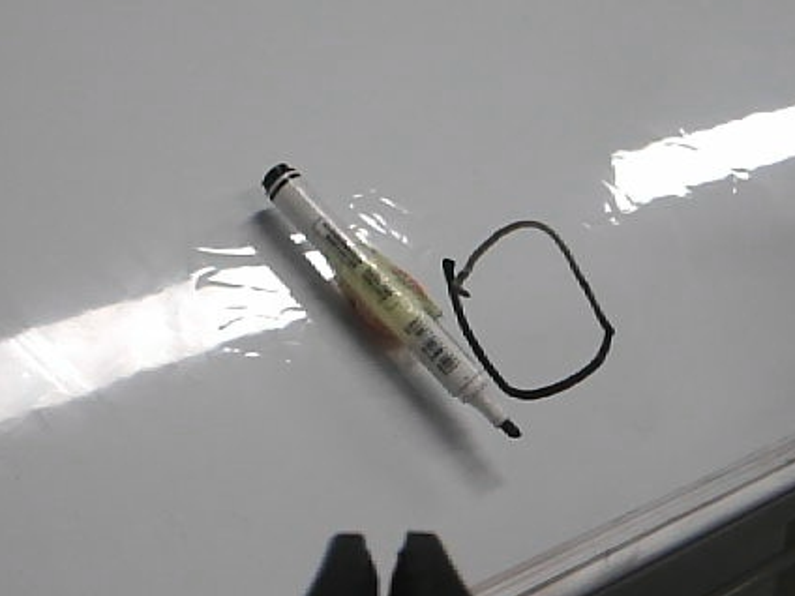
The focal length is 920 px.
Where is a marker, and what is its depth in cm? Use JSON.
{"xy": [368, 276], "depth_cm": 33.3}
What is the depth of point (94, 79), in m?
0.352
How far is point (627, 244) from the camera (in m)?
0.434
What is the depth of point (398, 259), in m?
0.379
